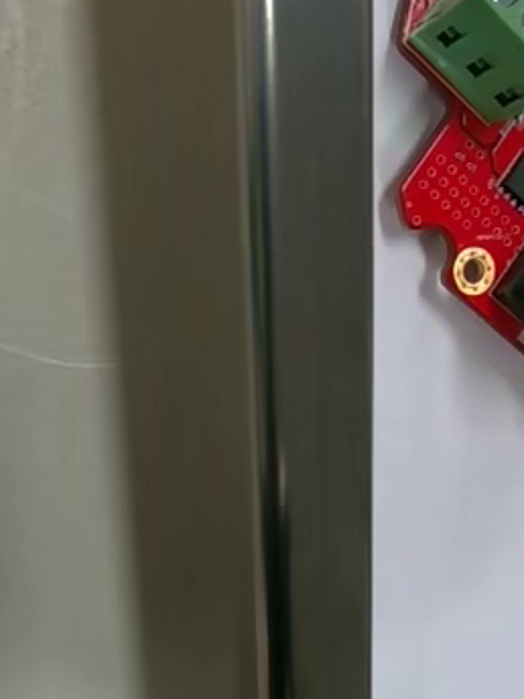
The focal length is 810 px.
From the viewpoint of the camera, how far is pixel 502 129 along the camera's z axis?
0.111 m

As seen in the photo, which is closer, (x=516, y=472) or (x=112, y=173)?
(x=112, y=173)

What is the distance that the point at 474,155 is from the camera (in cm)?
11.2

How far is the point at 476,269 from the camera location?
0.377ft

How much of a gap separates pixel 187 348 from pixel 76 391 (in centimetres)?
1.4

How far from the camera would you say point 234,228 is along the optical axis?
0.323ft

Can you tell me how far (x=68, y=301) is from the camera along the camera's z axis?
9.3 centimetres

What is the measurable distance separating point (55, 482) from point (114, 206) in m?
0.033

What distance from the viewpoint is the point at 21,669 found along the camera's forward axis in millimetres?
100

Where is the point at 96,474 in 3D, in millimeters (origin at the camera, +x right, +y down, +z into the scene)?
(-20, 15, 98)

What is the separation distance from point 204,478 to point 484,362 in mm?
47

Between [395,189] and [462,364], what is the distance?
0.028 m

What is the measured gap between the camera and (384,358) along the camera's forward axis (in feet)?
0.385

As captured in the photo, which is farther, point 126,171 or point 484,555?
point 484,555

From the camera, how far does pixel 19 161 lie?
87mm

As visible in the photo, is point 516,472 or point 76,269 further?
point 516,472

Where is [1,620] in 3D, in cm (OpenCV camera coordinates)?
(-3.1, 3.2, 9.7)

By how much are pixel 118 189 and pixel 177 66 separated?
15 mm

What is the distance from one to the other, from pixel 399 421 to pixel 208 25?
0.199 ft

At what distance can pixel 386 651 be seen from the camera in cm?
12.3

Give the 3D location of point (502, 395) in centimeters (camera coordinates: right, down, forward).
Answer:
(3.8, 0.7, 12.3)
